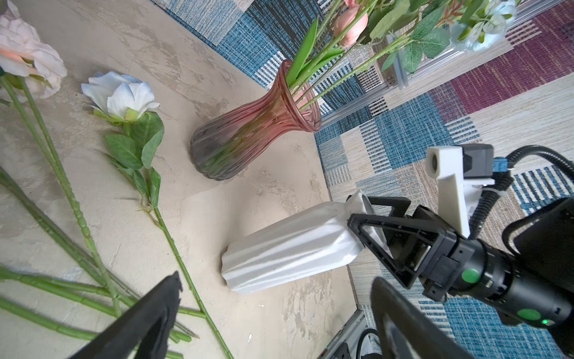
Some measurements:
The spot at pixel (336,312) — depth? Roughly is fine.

The spot at pixel (336,312) sits about 58 cm away.

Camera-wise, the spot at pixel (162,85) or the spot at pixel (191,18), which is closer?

The spot at pixel (162,85) is nearer the lens.

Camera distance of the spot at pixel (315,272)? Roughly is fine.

It's 25 cm away.

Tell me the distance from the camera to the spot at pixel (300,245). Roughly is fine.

Its depth is about 25 cm.

